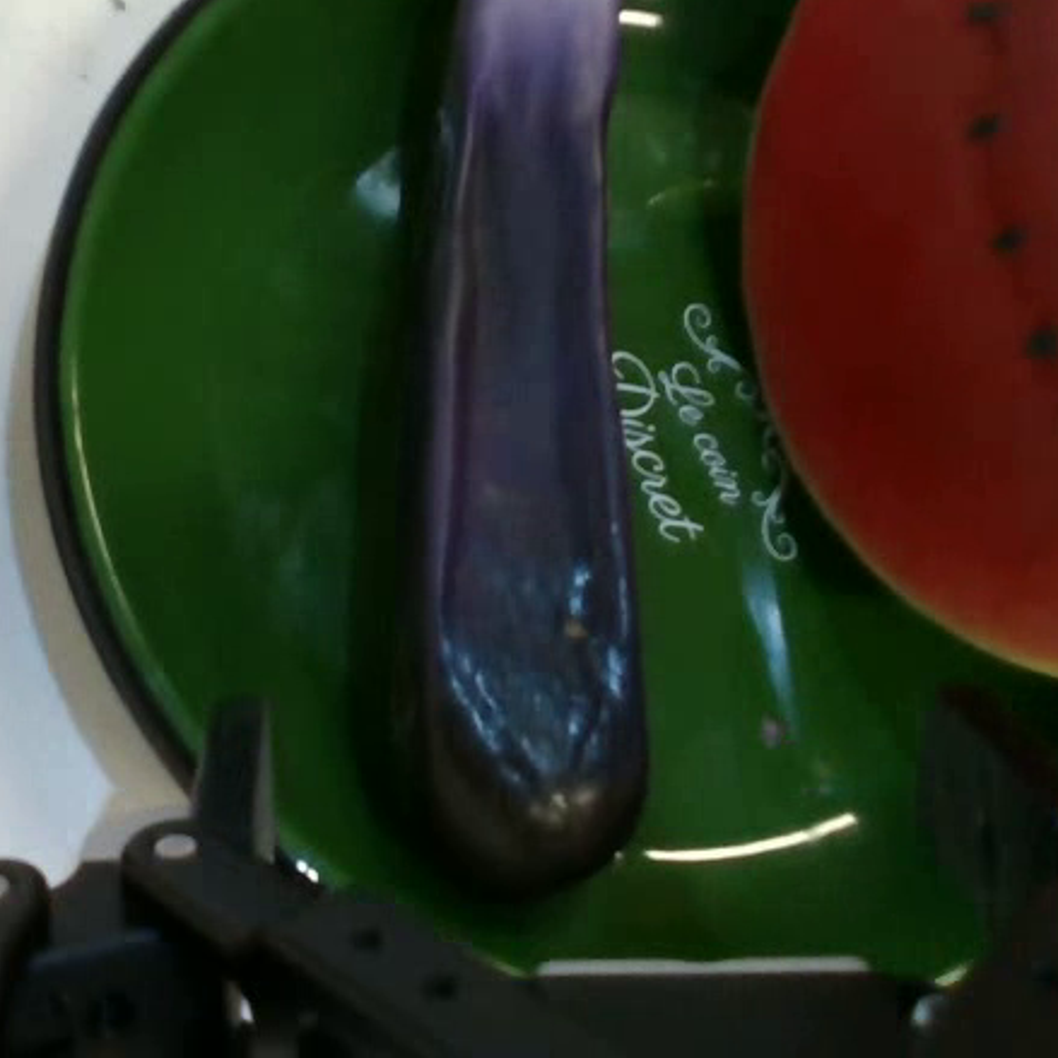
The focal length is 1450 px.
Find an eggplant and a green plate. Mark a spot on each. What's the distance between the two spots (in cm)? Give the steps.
Eggplant: pixel (524, 483), depth ≈ 23.7 cm
Green plate: pixel (222, 381), depth ≈ 26.9 cm
Difference in the image plane ≈ 5.4 cm
Depth difference = 26.9 − 23.7 = 3.2 cm
Total distance = √(difference in the image plane² + depth difference²) = √(5.4² + 3.2²) = 6.3 cm
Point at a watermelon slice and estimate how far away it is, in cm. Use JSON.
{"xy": [936, 290], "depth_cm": 24.6}
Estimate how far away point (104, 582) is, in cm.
22.7
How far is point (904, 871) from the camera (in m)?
0.256
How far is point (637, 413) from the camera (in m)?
0.284
